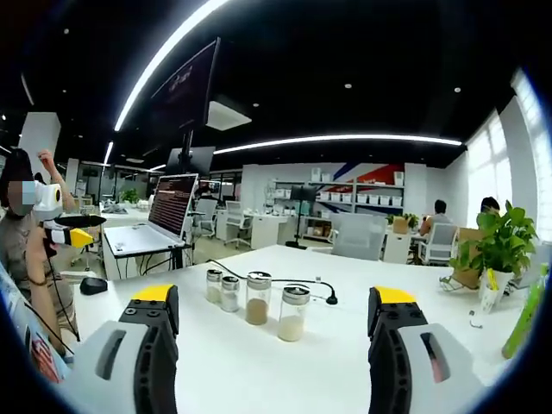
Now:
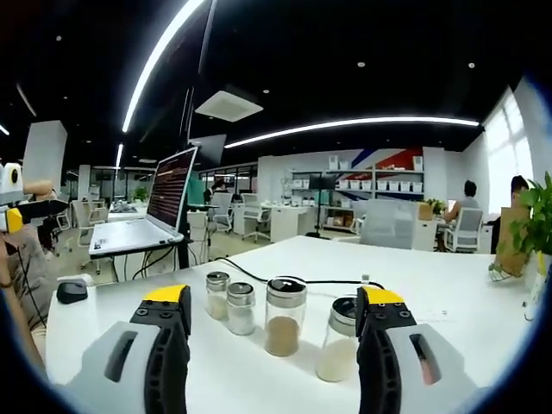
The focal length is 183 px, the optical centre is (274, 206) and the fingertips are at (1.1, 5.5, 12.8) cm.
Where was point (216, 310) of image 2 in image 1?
[212, 295]
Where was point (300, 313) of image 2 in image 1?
[268, 295]
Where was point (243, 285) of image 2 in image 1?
[231, 278]
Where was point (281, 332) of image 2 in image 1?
[256, 309]
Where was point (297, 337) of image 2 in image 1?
[267, 312]
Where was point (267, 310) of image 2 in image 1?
[247, 295]
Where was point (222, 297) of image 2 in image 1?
[217, 287]
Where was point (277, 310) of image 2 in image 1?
[253, 294]
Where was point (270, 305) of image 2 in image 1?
[249, 290]
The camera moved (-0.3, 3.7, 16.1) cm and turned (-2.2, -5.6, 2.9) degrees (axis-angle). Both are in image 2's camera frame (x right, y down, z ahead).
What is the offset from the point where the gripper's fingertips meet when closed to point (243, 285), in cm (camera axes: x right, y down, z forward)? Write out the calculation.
Match in image 1: (231, 278)
Lens distortion: too large to triangulate
Depth ~ 27.4 cm
Right of the camera ~ -5.0 cm
Down from the camera ~ 12.9 cm
From the fingertips = (right, down, depth) - fingertips = (-5.0, 12.9, 27.4) - (1.1, 5.5, 12.8) = (-6.1, 7.4, 14.6) cm
Between the fingers? no
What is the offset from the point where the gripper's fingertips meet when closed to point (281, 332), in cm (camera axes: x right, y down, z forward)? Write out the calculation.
Match in image 1: (256, 309)
Lens distortion: too large to triangulate
Depth ~ 20.4 cm
Right of the camera ~ 1.0 cm
Down from the camera ~ 17.0 cm
From the fingertips = (right, down, depth) - fingertips = (1.0, 17.0, 20.4) - (1.1, 5.5, 12.8) = (-0.1, 11.5, 7.6) cm
Between the fingers? no
